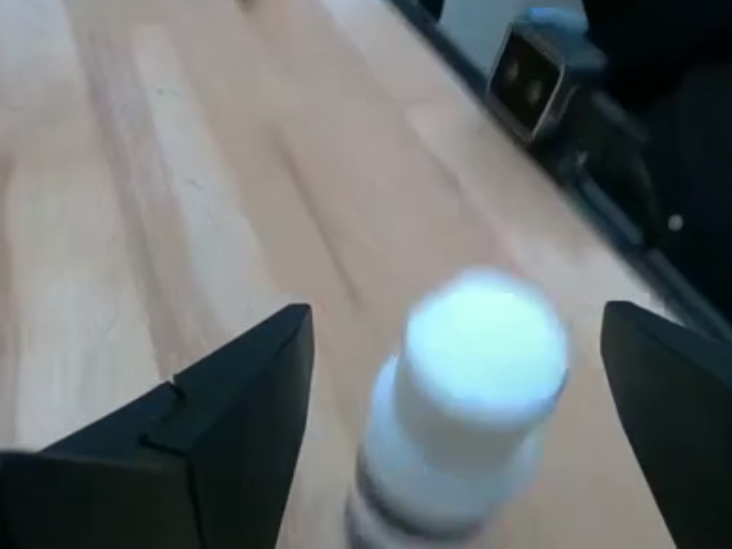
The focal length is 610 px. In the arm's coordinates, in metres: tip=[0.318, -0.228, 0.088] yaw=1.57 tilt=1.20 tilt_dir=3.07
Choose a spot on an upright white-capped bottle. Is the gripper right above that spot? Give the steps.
Upright white-capped bottle: at (461, 390)
Going straight down, the gripper lands at: (454, 323)
Error right in the picture ≈ -0.001 m
Error up in the picture ≈ -0.017 m
Picture right, in the arm's axes = (cos(yaw), sin(yaw)) = (cos(1.57), sin(1.57)) = (0.001, 1.000)
Picture up, in the arm's axes = (-sin(yaw), cos(yaw)) = (-1.000, 0.001)
Move = error right × picture right + error up × picture up = -0.001 × (0.001, 1.000) + (-0.017) × (-1.000, 0.001) = (0.017, -0.001) m
Target = tip + move = (0.318, -0.228) + (0.017, -0.001) = (0.335, -0.229) m
Distance to move = √(0.017² + (-0.001)²) = 0.017 m
Lined up (within 0.02 m)? 0.017 < 0.02, so yes
